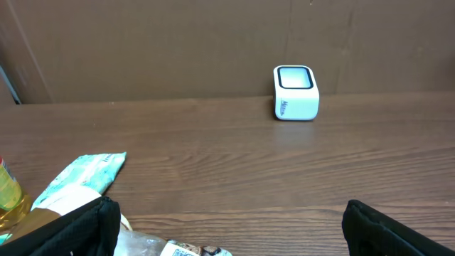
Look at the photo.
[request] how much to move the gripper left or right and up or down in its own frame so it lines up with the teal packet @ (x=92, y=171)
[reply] 19.9 cm to the left, 13.3 cm down
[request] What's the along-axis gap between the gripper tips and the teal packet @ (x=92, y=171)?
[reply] about 20.5 cm
